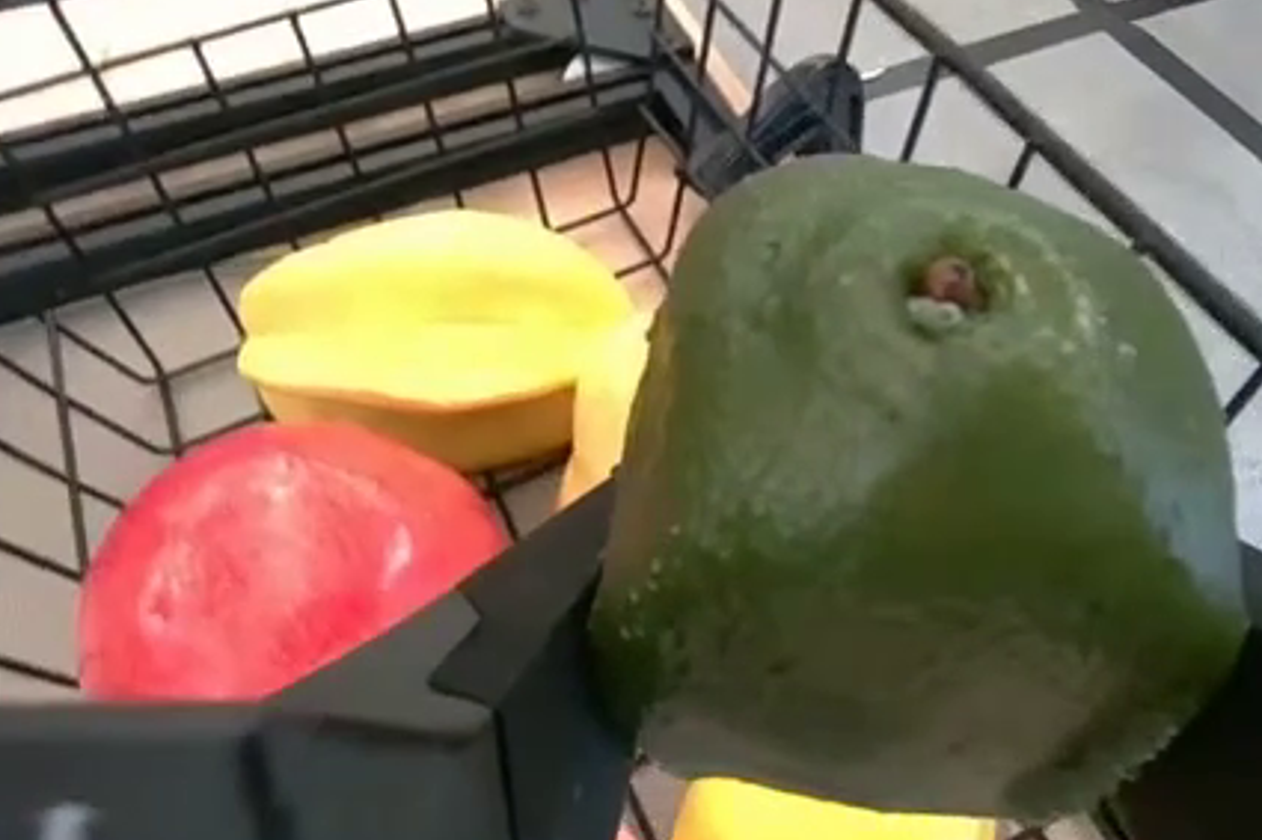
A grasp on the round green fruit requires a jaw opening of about 1.9 inches.
